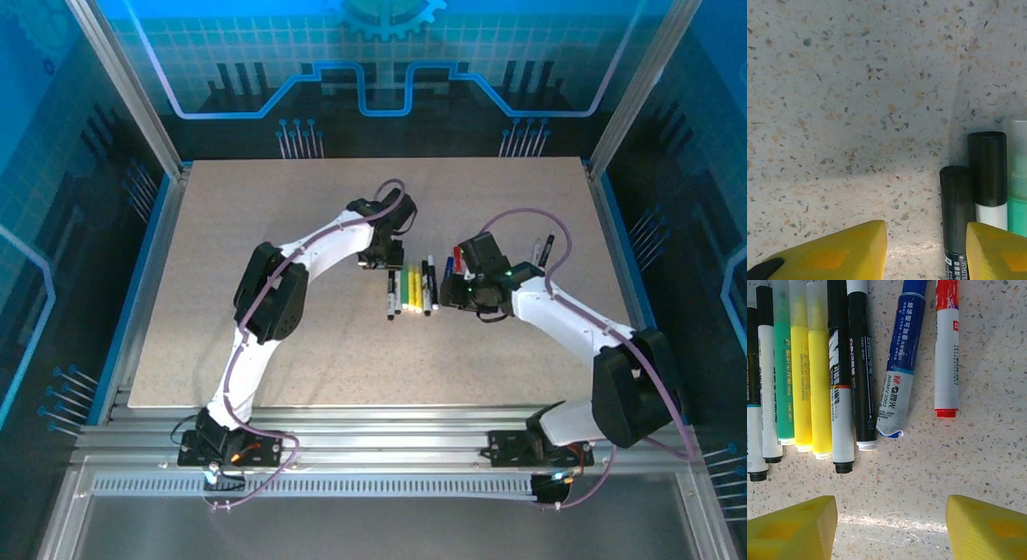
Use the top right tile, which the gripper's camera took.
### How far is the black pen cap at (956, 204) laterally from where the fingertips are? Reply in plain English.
13 mm right, more or less.

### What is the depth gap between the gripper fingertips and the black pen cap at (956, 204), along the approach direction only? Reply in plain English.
Around 18 mm forward.

